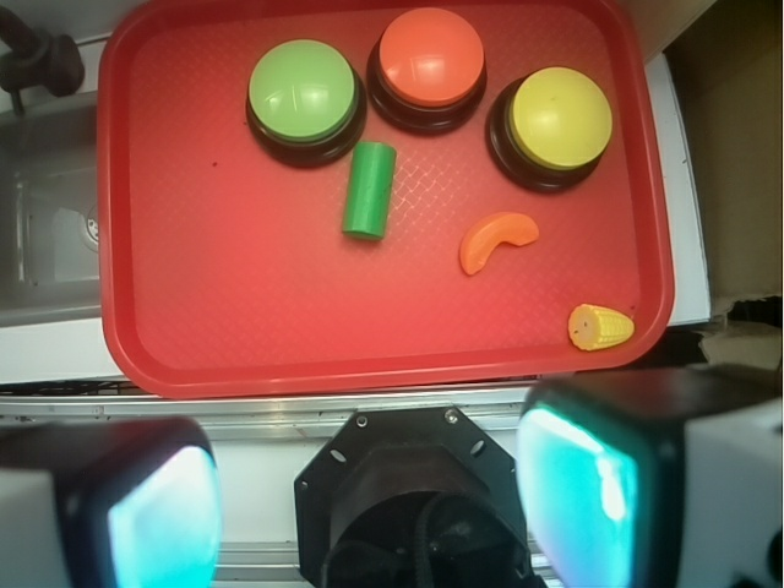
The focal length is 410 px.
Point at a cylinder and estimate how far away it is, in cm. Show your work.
Position in the image: (366, 189)
Endpoints: (362, 237), (377, 143)
Size in pixels = √((377 - 362)² + (237 - 143)²) = 95 px
True size ≈ 6.5 cm
Distance = focal length · true size / size in pixels = 410 · 6.5 / 95 = 28.1 cm
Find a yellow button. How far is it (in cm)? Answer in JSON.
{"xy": [560, 120], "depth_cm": 26.6}
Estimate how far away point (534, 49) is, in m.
0.30
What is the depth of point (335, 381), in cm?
28.0
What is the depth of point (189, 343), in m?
0.29
